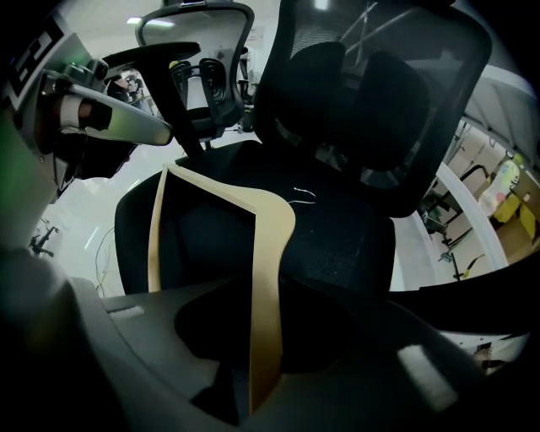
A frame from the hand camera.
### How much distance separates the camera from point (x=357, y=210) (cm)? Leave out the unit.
22.2

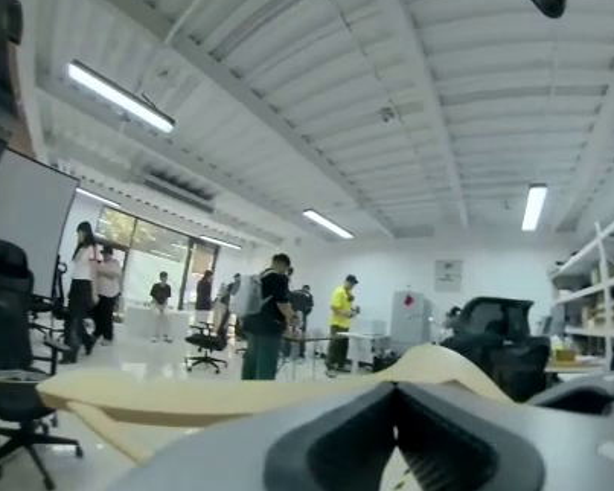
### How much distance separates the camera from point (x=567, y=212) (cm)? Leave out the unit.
166.3

